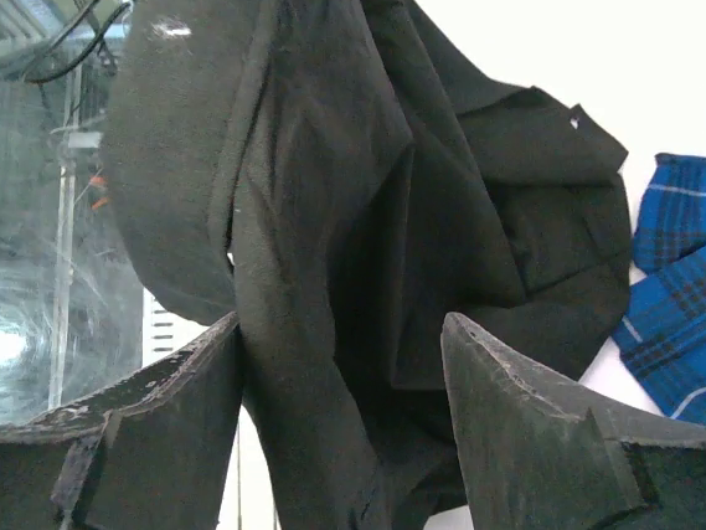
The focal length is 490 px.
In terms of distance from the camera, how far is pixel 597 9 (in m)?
0.517

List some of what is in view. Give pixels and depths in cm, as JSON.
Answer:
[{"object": "shirt", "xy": [323, 217], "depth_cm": 16.0}]

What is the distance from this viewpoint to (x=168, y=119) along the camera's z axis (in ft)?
0.399

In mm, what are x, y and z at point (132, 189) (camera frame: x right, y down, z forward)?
(-60, -20, 130)

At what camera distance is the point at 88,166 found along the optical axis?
0.456 metres

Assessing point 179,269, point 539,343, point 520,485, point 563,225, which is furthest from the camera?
point 563,225

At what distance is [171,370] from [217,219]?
0.044 meters

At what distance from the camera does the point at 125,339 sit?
426 millimetres

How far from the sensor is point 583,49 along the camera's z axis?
507mm

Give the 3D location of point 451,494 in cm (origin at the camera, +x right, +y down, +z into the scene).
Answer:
(8.2, 19.2, 40.3)

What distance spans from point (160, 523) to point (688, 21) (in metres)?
0.664

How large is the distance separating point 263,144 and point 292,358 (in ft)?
0.185

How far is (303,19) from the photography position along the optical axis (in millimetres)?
136

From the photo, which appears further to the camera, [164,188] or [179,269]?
[179,269]

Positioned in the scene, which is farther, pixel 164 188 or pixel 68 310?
pixel 68 310

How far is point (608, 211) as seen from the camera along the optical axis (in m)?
0.446

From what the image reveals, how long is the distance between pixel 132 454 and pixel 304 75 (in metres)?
0.109

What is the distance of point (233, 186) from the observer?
0.403ft
